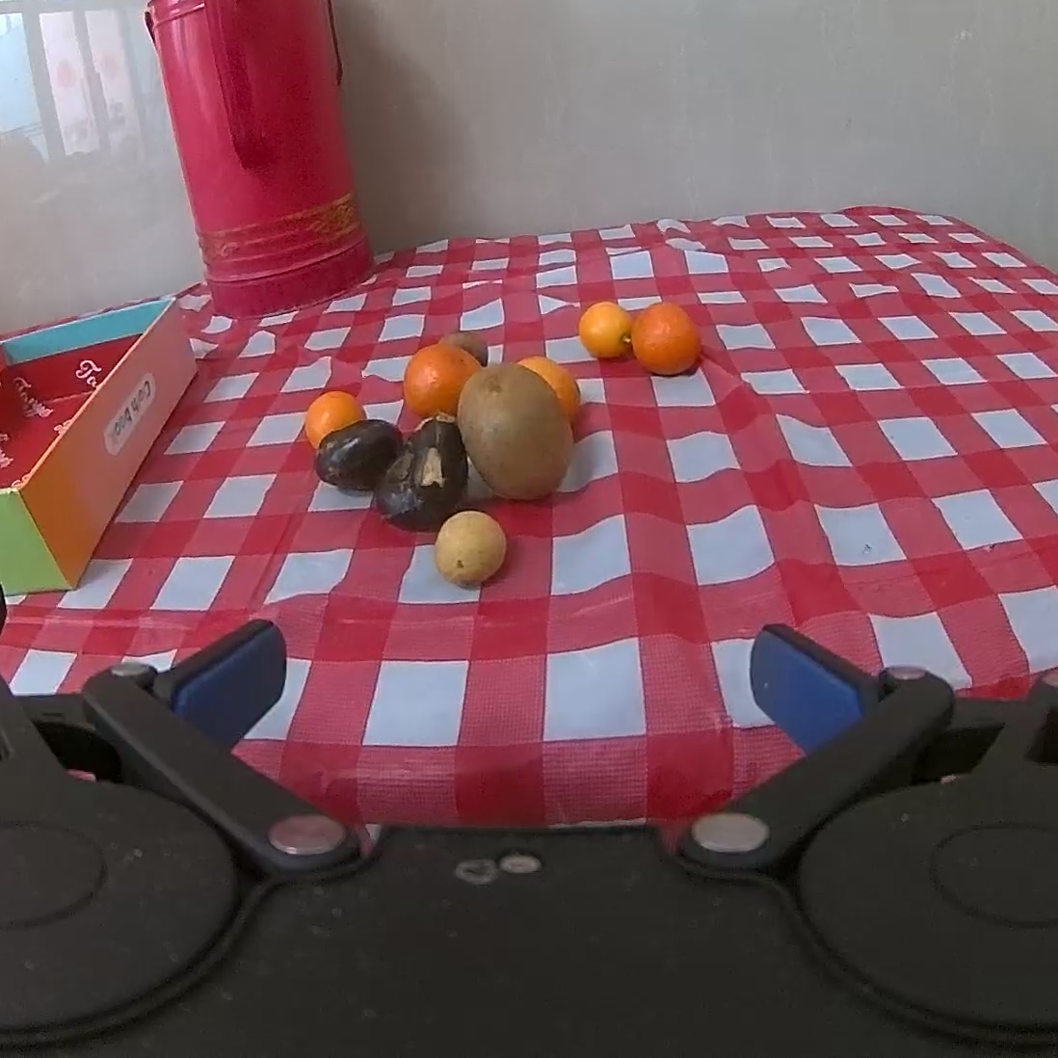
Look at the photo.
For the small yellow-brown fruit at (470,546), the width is 2.6 centimeters.
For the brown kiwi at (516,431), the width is 4.5 centimeters.
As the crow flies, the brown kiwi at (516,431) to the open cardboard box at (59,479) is 20.8 centimeters.
